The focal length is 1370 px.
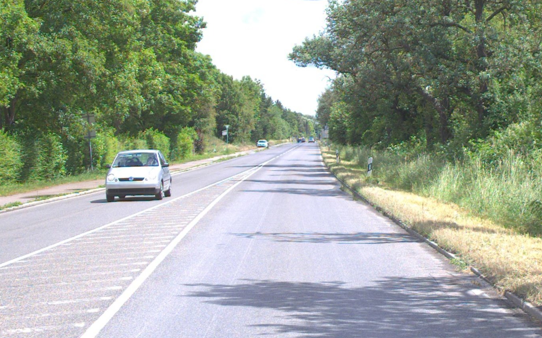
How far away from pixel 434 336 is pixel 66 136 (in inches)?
2028

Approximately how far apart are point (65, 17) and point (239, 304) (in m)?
43.0

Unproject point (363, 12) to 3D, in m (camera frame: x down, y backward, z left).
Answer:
(-6.38, -56.04, -3.80)

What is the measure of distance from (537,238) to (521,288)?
6.78m

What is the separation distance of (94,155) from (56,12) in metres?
13.4

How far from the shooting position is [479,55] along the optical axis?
44865mm

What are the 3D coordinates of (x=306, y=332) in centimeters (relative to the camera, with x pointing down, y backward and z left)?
(134, -1131, -30)

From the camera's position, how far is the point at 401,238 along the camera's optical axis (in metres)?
23.0

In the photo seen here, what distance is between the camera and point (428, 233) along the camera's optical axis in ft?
74.3

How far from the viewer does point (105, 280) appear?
15.5 metres

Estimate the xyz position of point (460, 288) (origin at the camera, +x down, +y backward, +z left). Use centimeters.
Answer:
(132, -1514, -210)

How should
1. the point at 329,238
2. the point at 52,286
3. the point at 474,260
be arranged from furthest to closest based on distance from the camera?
1. the point at 329,238
2. the point at 474,260
3. the point at 52,286

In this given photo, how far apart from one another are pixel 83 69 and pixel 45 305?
42818mm

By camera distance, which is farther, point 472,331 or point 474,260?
point 474,260

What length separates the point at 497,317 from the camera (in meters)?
12.5

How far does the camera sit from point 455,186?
38063 millimetres

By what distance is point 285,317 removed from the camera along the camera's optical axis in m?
12.2

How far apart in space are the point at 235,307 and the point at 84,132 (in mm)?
45549

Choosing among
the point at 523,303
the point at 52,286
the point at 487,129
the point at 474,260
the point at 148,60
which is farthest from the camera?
the point at 148,60

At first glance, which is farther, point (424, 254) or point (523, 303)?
point (424, 254)

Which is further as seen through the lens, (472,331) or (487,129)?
(487,129)

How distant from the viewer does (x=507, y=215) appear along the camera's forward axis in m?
26.6

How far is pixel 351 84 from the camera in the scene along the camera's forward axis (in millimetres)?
74631
